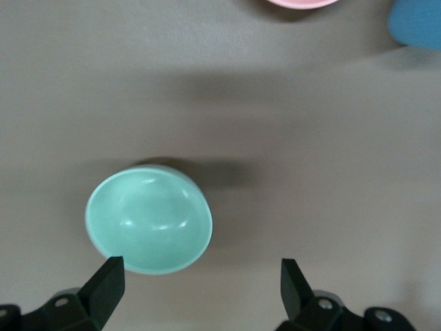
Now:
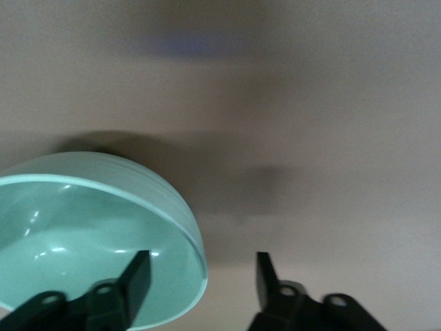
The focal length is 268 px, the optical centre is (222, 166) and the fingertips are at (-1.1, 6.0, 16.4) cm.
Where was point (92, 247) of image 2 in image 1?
[144, 222]
